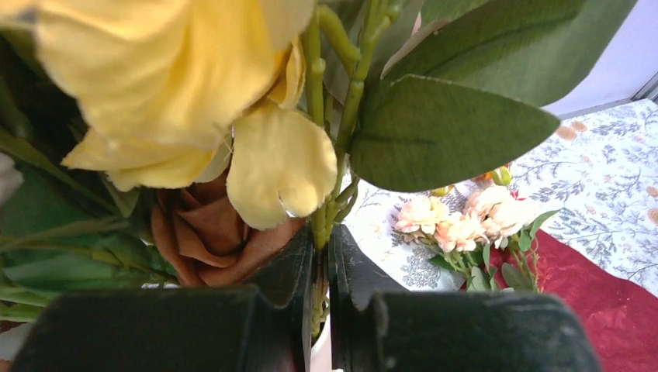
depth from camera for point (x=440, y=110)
8.2 centimeters.
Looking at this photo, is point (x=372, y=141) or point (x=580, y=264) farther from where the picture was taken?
Point (x=580, y=264).
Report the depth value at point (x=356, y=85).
9.0 centimeters.
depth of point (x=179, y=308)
3.3 centimeters.
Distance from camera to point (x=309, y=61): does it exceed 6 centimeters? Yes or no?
Yes.
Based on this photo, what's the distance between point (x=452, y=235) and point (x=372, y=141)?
36.5 centimeters.
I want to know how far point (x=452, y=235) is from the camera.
42.3 centimeters.
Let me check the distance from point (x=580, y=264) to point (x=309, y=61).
54.1 centimeters.
